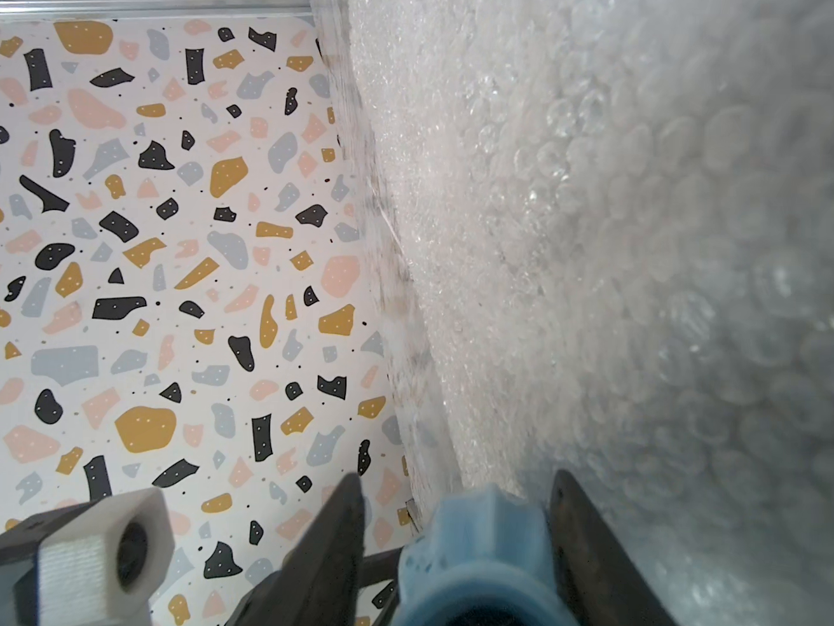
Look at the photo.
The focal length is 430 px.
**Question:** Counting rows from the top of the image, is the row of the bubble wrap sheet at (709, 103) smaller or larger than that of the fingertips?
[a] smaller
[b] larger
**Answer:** [a] smaller

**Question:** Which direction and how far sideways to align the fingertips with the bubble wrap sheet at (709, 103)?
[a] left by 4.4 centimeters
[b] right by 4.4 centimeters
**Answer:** [b] right by 4.4 centimeters

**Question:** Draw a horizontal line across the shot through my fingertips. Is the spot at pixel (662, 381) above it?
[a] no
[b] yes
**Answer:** [b] yes

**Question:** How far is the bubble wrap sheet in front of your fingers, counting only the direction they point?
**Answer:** 1.6 centimeters

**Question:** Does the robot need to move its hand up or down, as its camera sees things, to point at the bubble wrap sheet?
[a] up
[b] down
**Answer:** [a] up

